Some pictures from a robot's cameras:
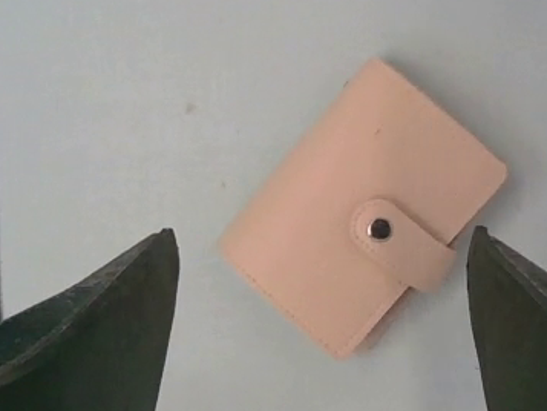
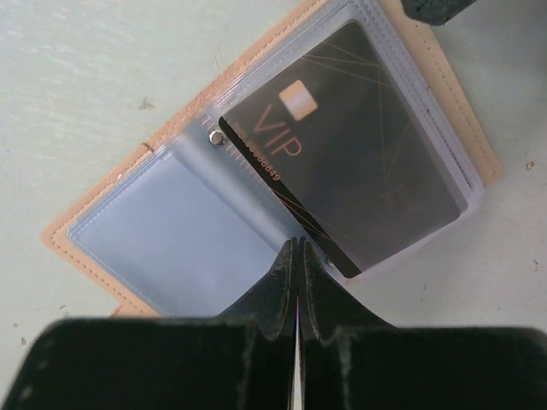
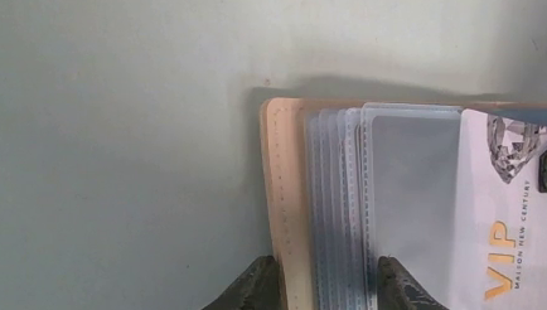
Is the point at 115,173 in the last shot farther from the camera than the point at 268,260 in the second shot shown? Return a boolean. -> False
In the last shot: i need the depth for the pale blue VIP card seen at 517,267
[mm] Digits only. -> 185
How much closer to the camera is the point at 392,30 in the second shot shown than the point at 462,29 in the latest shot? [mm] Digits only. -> 81
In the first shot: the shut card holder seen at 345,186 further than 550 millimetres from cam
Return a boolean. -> False
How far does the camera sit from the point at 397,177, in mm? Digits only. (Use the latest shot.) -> 155
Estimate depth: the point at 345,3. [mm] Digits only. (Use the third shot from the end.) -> 282
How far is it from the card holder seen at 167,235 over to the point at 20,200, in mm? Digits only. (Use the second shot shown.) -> 53
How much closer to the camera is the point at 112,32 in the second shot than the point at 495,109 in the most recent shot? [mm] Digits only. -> 82
